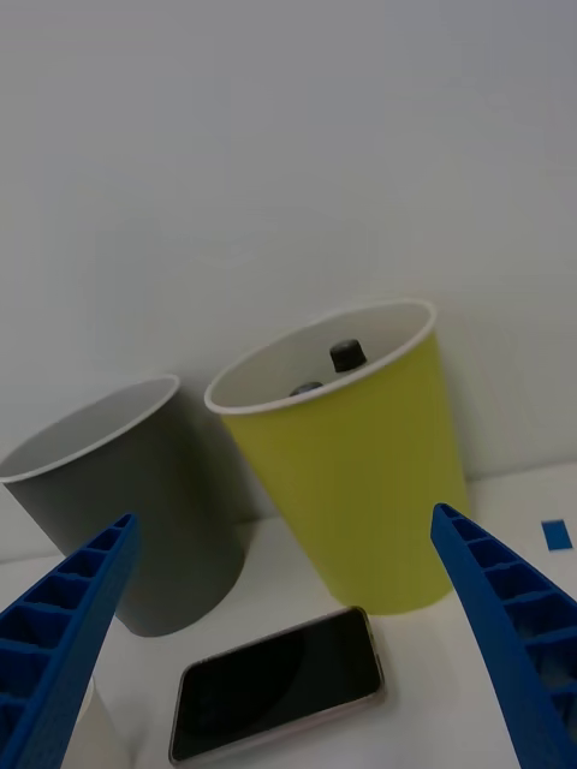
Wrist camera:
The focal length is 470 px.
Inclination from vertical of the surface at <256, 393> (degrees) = 14°
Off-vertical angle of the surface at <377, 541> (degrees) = 4°
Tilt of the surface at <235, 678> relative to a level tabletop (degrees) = 2°
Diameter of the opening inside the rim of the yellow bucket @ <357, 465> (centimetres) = 19.0 cm
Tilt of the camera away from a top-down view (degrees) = 72°
